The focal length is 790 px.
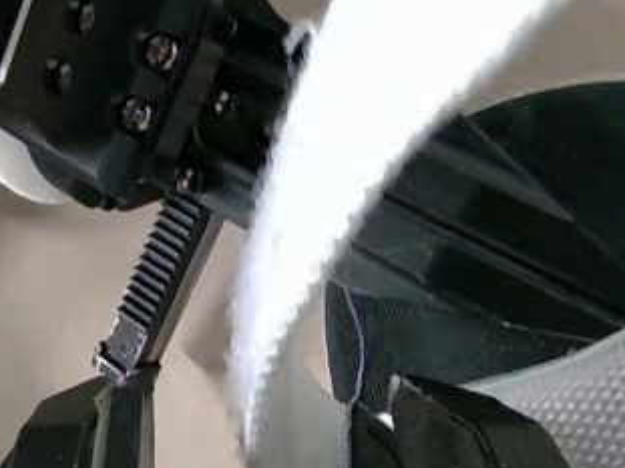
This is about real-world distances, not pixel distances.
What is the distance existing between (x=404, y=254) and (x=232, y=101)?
0.126 feet

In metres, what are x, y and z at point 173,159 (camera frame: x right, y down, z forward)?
(-0.023, -0.012, 0.130)

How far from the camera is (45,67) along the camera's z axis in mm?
118

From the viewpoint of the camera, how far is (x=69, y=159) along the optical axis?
0.122m

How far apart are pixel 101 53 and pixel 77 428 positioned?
0.221ft

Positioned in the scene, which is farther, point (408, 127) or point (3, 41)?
point (3, 41)

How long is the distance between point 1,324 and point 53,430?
0.192m

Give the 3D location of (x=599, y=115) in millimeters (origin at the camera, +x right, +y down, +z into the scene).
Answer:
(50, -20, 150)

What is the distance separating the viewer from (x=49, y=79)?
11.9 cm

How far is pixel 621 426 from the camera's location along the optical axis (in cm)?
9.6

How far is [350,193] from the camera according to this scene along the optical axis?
73 mm

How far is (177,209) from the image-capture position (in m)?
0.147

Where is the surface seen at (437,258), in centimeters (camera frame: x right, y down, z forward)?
(1.9, 0.4, 12.8)

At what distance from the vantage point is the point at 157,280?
0.500 ft

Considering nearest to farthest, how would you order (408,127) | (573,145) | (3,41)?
(408,127), (3,41), (573,145)

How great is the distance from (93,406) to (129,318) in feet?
0.269

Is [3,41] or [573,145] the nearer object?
[3,41]

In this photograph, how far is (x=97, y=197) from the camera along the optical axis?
14.1 centimetres

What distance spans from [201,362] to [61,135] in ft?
0.311

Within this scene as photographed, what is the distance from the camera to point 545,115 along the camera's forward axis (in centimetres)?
15.3

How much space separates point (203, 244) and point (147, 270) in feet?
0.041

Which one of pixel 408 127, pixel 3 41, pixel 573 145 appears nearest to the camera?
pixel 408 127
